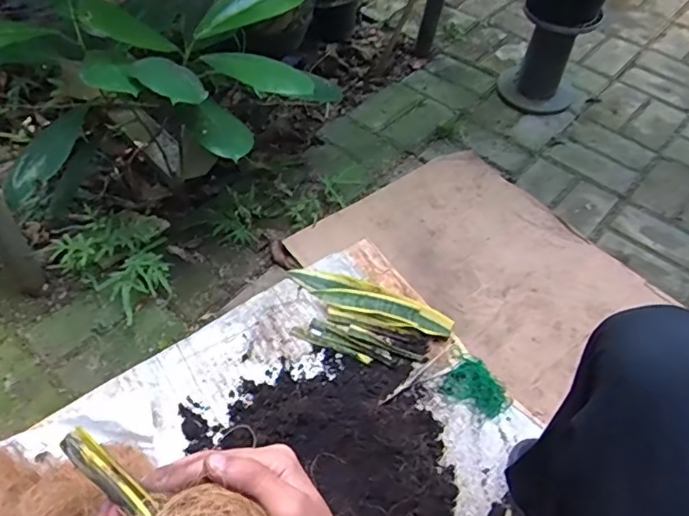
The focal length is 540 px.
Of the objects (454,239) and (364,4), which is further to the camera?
(364,4)

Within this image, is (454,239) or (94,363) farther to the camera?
(454,239)

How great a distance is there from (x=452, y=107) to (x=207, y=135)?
2.497ft

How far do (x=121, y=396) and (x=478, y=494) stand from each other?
558 millimetres

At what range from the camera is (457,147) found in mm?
1271

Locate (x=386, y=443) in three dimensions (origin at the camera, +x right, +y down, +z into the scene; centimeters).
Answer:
(6.0, 26.8, 78.6)

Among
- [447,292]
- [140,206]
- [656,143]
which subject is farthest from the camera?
[656,143]

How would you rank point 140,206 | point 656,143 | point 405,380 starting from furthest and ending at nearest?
point 656,143 → point 140,206 → point 405,380

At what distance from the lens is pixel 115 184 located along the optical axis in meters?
1.166

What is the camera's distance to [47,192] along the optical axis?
1085 mm

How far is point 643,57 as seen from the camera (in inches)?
61.43

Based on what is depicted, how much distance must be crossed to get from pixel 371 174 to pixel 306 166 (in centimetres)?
14.3

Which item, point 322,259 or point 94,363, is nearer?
point 94,363

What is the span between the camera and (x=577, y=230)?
1112 mm

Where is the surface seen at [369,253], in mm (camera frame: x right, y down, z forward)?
(47, -9, 1008)

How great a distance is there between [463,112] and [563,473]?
1070mm

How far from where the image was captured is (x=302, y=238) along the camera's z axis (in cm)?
104.7

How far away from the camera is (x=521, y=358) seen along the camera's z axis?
0.933m

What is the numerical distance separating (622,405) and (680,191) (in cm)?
99.7

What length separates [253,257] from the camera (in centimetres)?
103.9

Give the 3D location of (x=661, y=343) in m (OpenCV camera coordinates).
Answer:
(0.237, 0.064, 0.409)

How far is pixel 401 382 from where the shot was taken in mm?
870

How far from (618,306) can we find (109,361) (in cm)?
90.6
